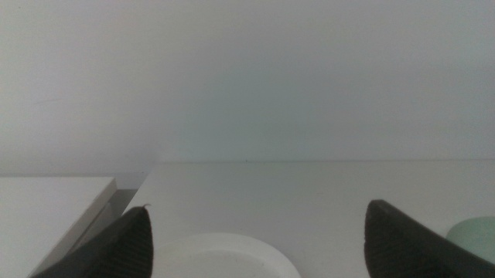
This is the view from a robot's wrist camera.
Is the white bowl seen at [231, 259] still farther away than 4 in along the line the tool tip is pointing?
Yes
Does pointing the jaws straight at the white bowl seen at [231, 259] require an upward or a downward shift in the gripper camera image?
down
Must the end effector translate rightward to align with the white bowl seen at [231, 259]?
No
